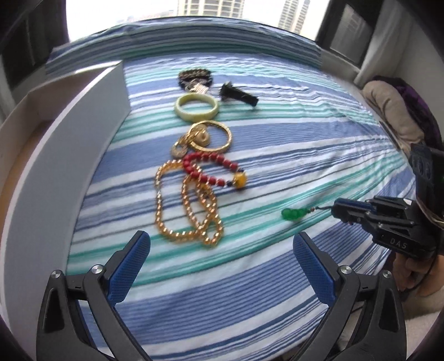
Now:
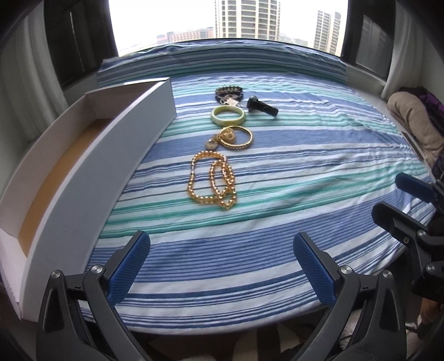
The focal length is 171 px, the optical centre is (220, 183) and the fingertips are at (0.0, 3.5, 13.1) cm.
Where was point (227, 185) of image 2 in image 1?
[207, 211]
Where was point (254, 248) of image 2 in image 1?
[253, 290]
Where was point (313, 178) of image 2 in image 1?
[308, 187]
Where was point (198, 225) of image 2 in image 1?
[181, 273]
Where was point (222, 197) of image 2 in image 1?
[205, 232]
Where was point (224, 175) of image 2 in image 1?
[199, 195]
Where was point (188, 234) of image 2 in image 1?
[170, 287]
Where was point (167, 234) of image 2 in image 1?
[142, 289]
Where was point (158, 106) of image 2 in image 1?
[108, 97]
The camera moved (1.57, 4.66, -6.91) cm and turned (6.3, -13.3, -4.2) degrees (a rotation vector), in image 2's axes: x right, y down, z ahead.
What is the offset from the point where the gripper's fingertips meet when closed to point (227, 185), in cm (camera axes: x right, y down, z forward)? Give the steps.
In image 1: (207, 211)
Lens distortion: small
With the camera's turn undone = (207, 211) rotated by (-6.3, 13.3, 4.2) degrees = (244, 232)
Shift in y = 232 - 185 = 47 px
Pixels from centre = 232 - 183 = 49 px
Depth = (focal length · move down - pixels from centre · move ahead) / shift = (171 · 4.66 - 49 · (-6.91)) / 47 = (796.86 - (-338.59)) / 47 = 1135.45 / 47 = 24.2 cm
Right of the camera = (x - centre x) · depth / focal length = (227 - 220) · 24.2 / 171 = 1.0 cm
Down from the camera = (y - centre y) · depth / focal length = (185 - 183) · 24.2 / 171 = 0.3 cm
Offset = (right, down, depth) - fingertips = (1.0, 0.3, 24.2) - (0.0, 3.5, 13.1) = (1.0, -3.2, 11.1) cm
Would the fingertips close on that exact spot? no
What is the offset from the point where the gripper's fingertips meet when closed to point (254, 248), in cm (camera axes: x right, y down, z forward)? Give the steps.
In image 1: (253, 290)
Lens distortion: too large to triangulate
Estimated depth ≈ 18.9 cm
Right of the camera ≈ 4.0 cm
Down from the camera ≈ 7.7 cm
Offset = (right, down, depth) - fingertips = (4.0, 7.7, 18.9) - (0.0, 3.5, 13.1) = (4.0, 4.2, 5.8) cm
Would the fingertips close on that exact spot? no
